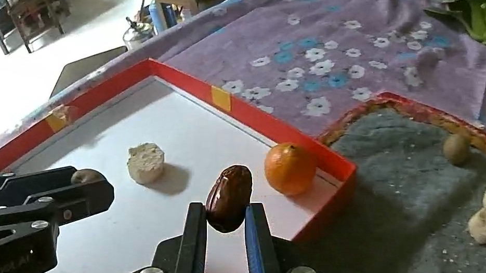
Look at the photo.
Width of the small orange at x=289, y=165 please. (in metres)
about 0.03 m

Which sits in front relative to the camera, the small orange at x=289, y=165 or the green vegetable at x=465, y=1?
the small orange

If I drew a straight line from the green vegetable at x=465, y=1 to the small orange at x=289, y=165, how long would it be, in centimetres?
about 34 cm

